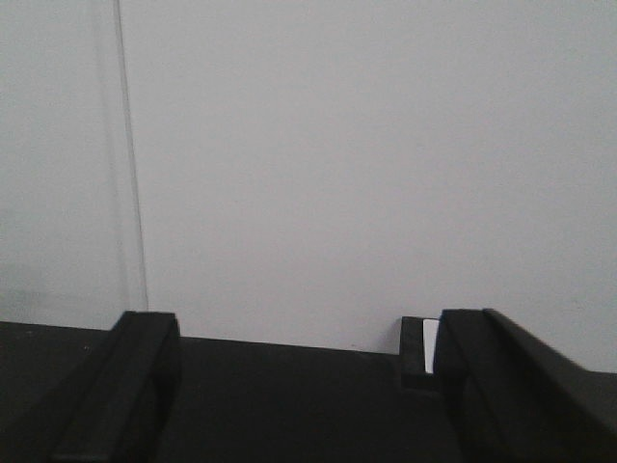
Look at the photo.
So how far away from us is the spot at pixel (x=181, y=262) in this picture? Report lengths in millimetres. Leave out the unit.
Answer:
788
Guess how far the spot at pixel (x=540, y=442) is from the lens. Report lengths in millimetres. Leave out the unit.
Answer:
72
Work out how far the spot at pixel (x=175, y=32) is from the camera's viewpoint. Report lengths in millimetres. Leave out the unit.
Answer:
698
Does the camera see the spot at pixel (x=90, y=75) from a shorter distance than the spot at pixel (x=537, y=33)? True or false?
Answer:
False.
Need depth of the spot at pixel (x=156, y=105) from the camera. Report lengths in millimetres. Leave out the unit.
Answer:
728
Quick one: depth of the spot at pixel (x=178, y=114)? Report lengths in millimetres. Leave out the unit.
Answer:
726
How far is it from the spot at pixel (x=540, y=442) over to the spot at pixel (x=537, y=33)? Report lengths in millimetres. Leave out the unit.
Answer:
668
